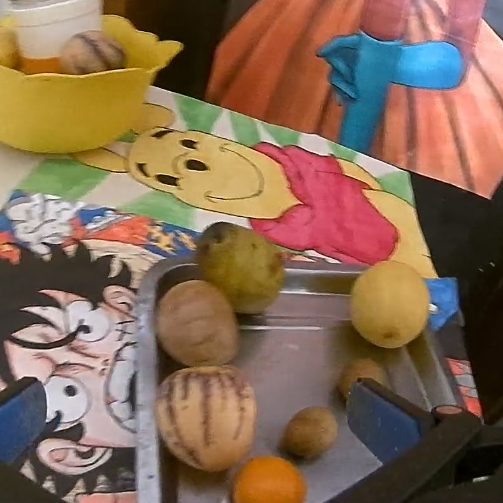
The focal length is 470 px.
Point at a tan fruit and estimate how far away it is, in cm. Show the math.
Pixel: (197, 329)
Edge pixels: (157, 322), (236, 322)
Span in the image = 236 - 157 = 79 px
True span ≈ 4.4 cm
Depth = focal length × true span / span in the image = 470 × 4.4 / 79 = 26.2 cm
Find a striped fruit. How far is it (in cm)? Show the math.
Pixel: (204, 410)
Edge pixels: (156, 421), (256, 417)
Span in the image = √((256 - 156)² + (421 - 417)²) = 100 px
True span ≈ 4.6 cm
Depth = focal length × true span / span in the image = 470 × 4.6 / 100 = 21.6 cm
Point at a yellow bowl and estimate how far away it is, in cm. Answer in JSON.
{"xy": [38, 113], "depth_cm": 35.3}
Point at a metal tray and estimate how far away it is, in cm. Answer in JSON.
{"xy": [293, 352], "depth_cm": 29.4}
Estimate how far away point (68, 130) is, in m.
0.38
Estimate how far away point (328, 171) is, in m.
0.50
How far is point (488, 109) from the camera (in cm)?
69.2
